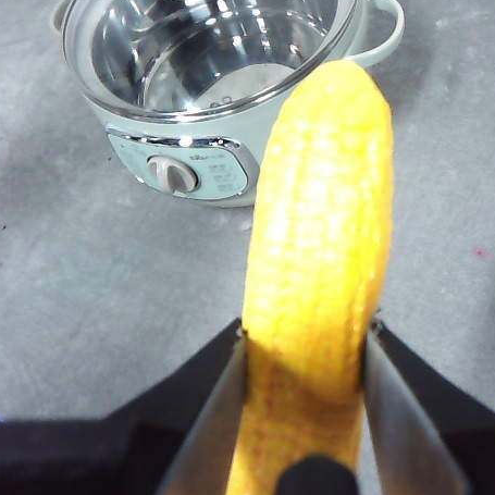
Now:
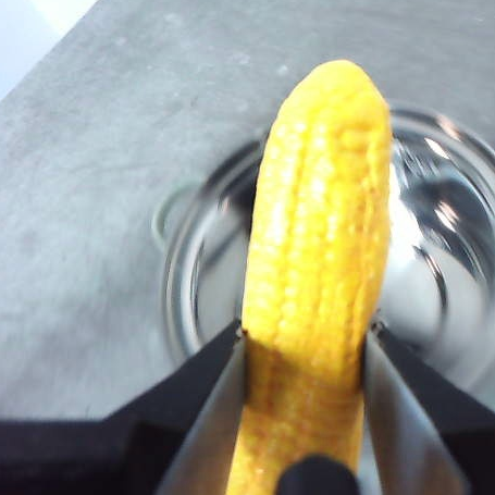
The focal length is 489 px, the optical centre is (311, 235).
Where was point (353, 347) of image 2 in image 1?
moved
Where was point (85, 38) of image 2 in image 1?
out of view
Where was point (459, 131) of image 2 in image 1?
out of view
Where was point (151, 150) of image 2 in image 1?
[32, 26]
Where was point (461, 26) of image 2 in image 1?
out of view
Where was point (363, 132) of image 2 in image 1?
moved
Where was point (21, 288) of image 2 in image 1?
out of view
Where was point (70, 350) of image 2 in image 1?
out of view
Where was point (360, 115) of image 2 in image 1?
moved
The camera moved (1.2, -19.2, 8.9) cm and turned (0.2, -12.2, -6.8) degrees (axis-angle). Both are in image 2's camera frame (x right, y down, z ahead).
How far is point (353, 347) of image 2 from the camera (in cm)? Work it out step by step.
Same point in image 1: it moved, so can't triangulate
Depth by eye: about 11.7 cm
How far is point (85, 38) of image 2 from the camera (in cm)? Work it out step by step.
Same point in image 1: out of view, so can't triangulate
Depth by eye: about 75.2 cm
